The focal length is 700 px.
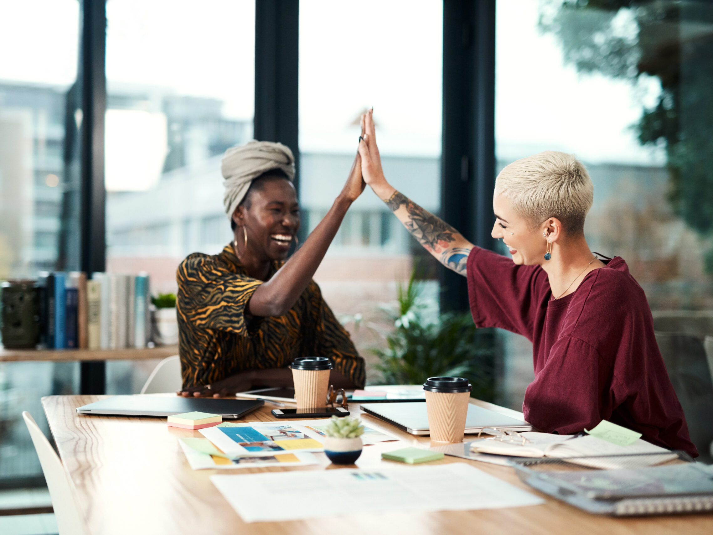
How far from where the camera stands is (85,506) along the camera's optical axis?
0.97m

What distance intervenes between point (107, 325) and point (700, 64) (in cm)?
316

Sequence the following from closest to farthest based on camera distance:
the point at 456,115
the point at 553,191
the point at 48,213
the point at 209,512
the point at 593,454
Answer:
the point at 209,512 < the point at 593,454 < the point at 553,191 < the point at 48,213 < the point at 456,115

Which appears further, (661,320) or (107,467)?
(661,320)

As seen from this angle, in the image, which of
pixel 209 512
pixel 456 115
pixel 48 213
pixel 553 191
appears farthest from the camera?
pixel 456 115

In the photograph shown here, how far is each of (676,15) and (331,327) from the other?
2665mm

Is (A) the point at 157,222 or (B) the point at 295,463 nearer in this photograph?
(B) the point at 295,463

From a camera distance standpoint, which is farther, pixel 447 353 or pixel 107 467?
pixel 447 353

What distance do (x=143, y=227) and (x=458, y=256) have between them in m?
2.01

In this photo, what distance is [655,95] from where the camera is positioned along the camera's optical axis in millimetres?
3654

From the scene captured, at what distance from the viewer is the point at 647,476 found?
101 centimetres

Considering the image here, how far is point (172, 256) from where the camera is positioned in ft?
12.1

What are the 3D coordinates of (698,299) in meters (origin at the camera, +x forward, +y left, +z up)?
(3.56, -1.73, -0.16)

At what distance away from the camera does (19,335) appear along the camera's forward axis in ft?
9.86

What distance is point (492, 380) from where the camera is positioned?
402 centimetres

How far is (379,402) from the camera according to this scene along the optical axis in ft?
5.83

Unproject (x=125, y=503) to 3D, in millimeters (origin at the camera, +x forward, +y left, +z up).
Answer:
(986, 324, -331)

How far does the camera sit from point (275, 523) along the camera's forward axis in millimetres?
887

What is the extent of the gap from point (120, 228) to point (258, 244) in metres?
1.55

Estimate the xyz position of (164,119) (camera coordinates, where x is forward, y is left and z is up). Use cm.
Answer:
(365, 100, 77)

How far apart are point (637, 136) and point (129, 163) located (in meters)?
2.64

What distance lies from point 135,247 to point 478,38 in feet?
7.43

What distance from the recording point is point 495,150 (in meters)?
4.06
